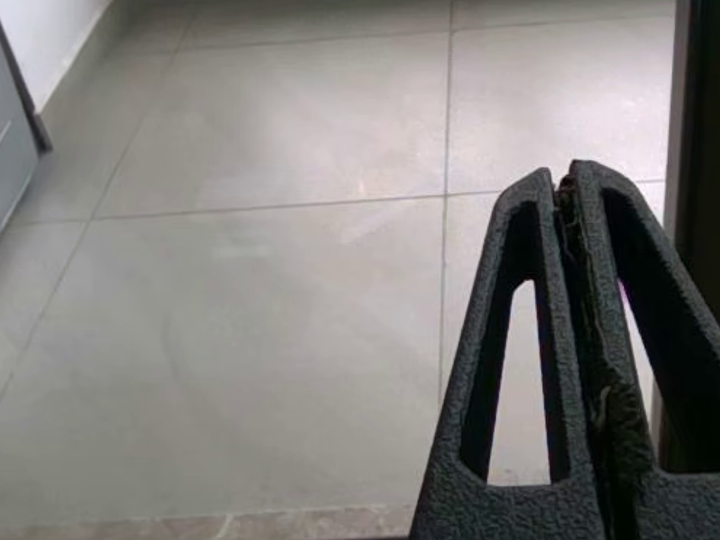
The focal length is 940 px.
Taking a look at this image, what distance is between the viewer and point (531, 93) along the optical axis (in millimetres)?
1572

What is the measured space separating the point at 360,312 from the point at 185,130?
531mm

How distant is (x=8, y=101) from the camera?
1.481 meters

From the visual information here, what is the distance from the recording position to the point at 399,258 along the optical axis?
4.360ft

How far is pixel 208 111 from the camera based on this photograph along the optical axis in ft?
5.376

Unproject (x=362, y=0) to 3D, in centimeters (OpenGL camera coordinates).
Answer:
(1.0, 52.7, -182.2)

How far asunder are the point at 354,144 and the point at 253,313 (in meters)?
0.378

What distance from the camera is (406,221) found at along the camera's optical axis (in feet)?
4.536

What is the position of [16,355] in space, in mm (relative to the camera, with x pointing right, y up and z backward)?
(-447, -112, -1312)

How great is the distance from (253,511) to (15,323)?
0.478 meters

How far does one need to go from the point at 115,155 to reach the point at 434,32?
0.607 metres

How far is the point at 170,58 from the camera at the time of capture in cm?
175.3

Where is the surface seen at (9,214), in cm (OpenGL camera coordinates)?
(-52.7, 8.7, -150.6)

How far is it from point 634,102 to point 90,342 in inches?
36.32

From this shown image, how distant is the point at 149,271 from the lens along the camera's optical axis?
4.549 ft

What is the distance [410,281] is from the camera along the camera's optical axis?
1294 mm

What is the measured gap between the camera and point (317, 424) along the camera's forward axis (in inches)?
45.47
